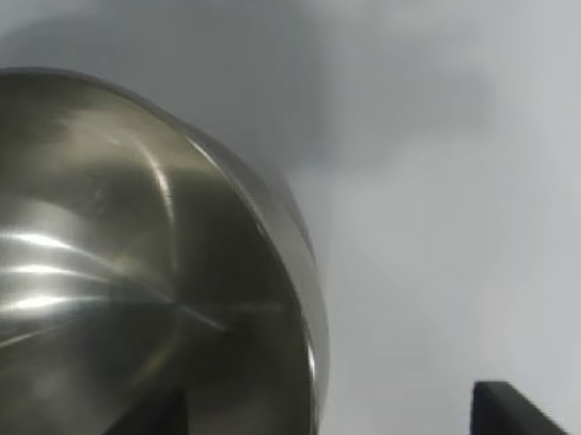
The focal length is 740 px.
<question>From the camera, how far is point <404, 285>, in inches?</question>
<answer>10.9 inches</answer>
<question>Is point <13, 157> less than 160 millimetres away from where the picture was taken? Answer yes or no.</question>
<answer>No</answer>
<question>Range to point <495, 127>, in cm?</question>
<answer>26.6 centimetres</answer>
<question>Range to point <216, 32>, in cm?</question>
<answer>29.9 centimetres</answer>
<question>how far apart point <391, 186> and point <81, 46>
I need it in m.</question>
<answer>0.144 metres</answer>
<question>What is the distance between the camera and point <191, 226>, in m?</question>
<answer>0.300 metres</answer>
